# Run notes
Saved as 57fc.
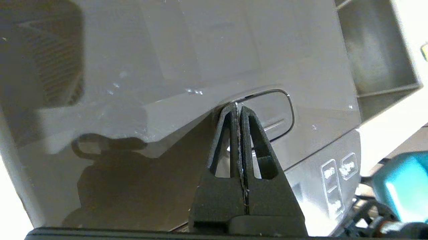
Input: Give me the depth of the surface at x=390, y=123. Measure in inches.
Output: 21.6in
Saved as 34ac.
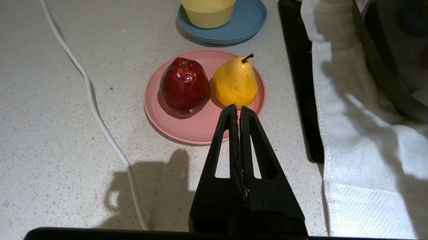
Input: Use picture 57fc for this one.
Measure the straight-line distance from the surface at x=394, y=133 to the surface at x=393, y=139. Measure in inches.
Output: 0.8in
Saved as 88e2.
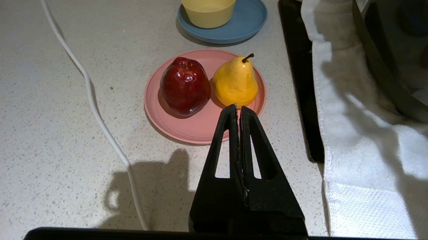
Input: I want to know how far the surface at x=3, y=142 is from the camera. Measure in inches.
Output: 13.5in
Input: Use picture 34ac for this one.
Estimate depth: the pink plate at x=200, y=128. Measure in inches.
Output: 13.9in
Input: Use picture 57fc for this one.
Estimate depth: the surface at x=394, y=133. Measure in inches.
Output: 21.8in
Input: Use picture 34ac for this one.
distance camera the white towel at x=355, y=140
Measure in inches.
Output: 13.1in
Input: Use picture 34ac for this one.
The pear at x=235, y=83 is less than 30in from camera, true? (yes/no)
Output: yes
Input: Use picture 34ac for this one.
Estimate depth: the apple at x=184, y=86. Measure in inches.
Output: 11.8in
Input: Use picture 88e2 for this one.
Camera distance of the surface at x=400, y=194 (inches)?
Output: 11.6in
